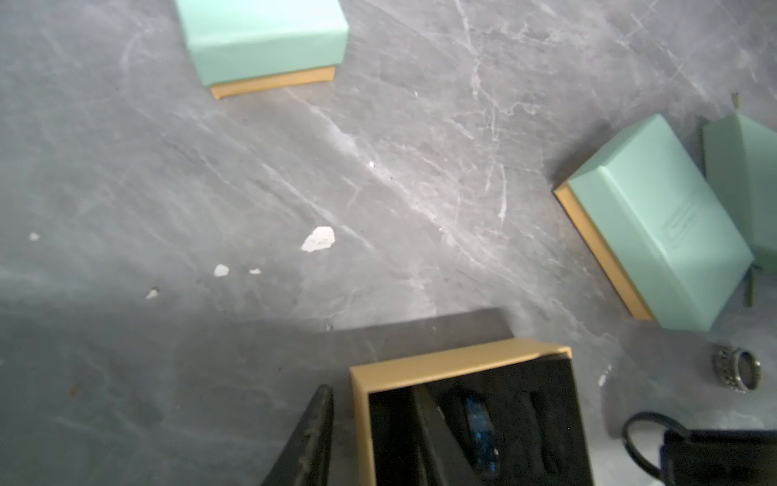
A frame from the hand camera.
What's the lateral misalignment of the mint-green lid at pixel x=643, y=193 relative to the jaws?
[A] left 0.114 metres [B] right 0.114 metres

[B]

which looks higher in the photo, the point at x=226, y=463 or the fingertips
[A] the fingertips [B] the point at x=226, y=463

[A]

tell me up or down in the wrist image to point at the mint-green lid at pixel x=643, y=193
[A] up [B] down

[A]

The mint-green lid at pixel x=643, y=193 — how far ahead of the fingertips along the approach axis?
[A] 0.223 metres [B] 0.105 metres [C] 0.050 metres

[C]

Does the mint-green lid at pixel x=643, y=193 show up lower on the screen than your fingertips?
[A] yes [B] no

[B]

